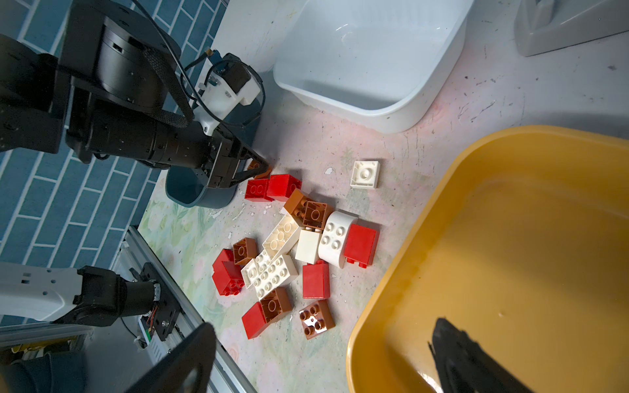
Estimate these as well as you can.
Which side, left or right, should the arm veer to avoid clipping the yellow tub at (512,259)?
Left

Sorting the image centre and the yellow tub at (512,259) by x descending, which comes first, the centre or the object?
The object

